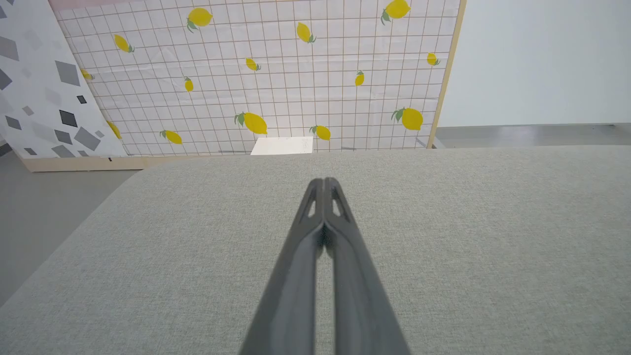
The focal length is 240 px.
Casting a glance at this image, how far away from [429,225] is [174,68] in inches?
35.78

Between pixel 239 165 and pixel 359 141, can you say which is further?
pixel 359 141

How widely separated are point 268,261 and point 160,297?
106 mm

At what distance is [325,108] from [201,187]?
2.018 feet

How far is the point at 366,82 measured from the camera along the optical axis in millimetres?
832

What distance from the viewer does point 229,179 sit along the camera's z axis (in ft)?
1.251

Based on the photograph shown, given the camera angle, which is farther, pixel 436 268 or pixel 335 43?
pixel 335 43

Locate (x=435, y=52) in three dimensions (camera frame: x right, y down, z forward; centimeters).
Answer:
(39.5, -37.8, 77.2)

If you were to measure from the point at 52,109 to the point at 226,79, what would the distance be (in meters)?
0.738

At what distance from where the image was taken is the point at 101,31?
737 mm

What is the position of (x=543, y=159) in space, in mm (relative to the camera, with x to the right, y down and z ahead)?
(379, -14, 384)

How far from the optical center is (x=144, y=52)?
77.9 centimetres

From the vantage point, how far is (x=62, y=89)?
0.850 metres

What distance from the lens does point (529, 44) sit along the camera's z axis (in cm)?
90.8

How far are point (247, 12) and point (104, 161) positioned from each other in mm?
929

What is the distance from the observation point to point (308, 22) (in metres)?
0.731

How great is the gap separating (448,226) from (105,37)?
1078 mm

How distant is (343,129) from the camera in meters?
0.937

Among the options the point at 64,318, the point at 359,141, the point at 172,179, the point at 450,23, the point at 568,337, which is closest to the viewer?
the point at 568,337

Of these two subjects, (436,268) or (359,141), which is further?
(359,141)

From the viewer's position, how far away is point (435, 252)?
245 mm

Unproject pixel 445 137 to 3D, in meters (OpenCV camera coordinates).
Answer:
(0.636, -0.153, 1.157)

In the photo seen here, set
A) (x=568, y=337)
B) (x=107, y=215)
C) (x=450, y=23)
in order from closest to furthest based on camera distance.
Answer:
(x=568, y=337) → (x=107, y=215) → (x=450, y=23)
